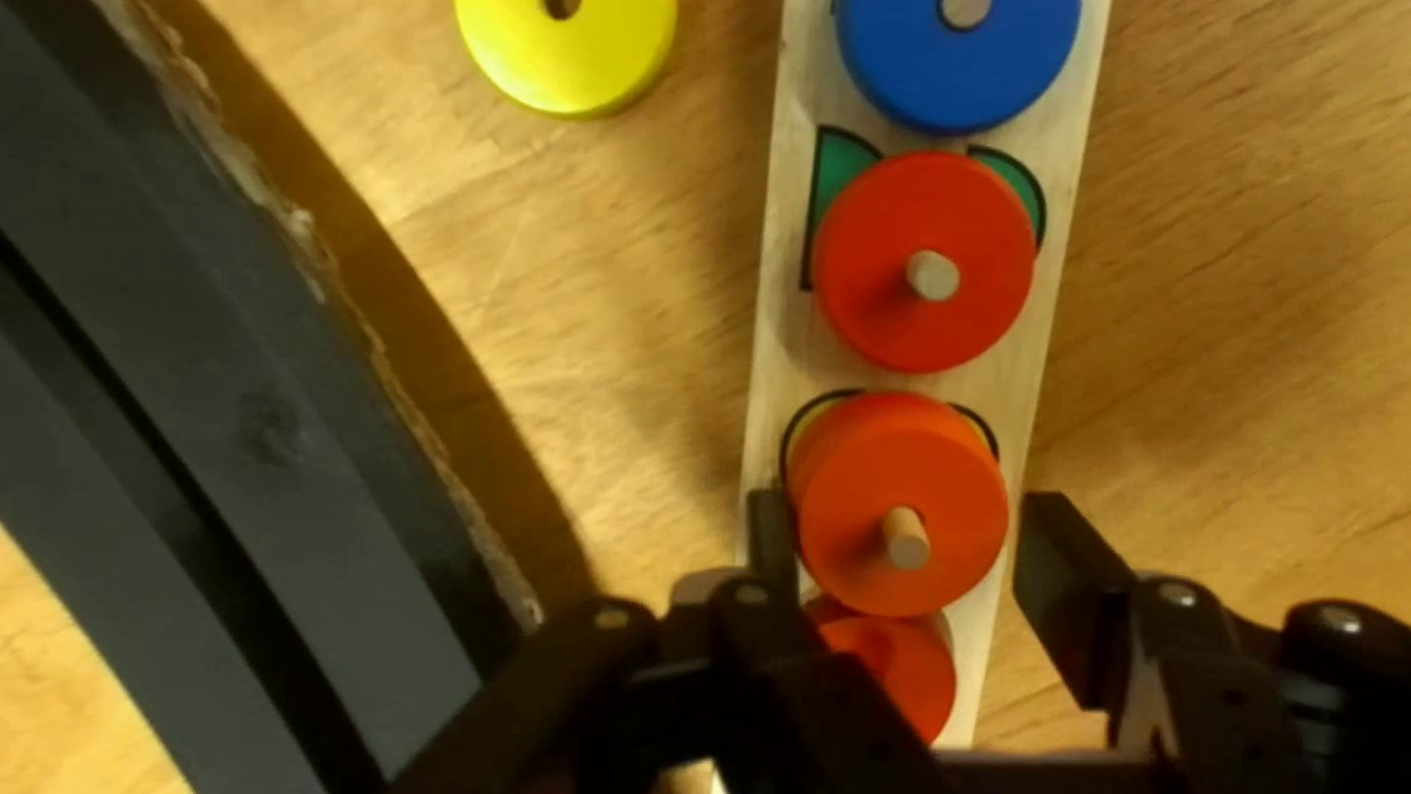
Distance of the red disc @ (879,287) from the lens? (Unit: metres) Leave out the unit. 0.15
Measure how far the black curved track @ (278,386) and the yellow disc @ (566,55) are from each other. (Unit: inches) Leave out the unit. 3
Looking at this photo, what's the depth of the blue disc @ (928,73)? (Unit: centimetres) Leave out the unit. 14
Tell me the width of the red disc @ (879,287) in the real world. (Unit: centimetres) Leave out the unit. 4
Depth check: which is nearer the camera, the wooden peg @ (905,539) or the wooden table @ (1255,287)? wooden peg
